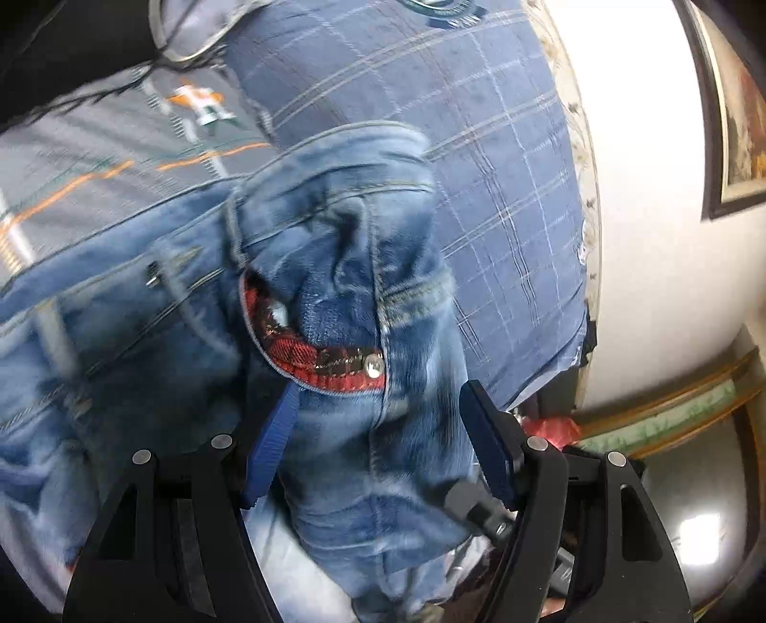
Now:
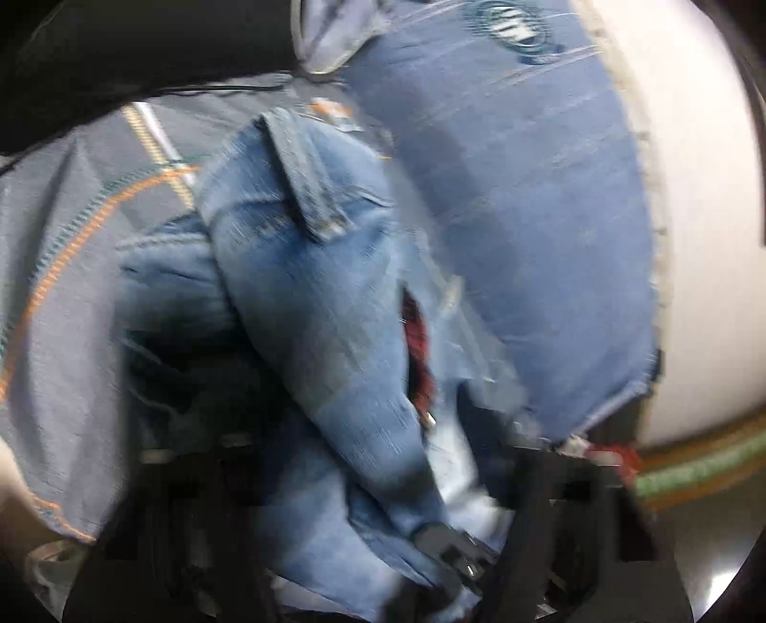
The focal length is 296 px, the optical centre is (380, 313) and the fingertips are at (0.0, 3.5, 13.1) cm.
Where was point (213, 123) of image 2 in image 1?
[46, 155]
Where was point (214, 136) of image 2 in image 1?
[40, 172]
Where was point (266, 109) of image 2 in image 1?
[109, 119]
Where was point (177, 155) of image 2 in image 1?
[5, 206]
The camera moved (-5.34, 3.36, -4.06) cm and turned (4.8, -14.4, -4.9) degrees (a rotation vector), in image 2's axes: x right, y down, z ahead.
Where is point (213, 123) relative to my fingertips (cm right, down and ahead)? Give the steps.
Same point in image 1: (46, 155)
Lens distortion: too large to triangulate
Depth ~ 16.2 cm
Right of the camera ~ -12.5 cm
Down from the camera ~ -14.3 cm
From the fingertips = (right, down, depth) - fingertips = (-12.5, -14.3, 16.2) - (0.0, 3.5, 13.1) = (-12.5, -17.8, 3.1) cm
Is that point where the fingertips would close? no
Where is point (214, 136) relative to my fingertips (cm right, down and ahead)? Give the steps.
Same point in image 1: (40, 172)
Lens distortion: too large to triangulate
Depth ~ 16.2 cm
Right of the camera ~ -12.1 cm
Down from the camera ~ -12.9 cm
From the fingertips = (right, down, depth) - fingertips = (-12.1, -12.9, 16.2) - (0.0, 3.5, 13.1) = (-12.1, -16.4, 3.1) cm
Is that point where the fingertips would close? no
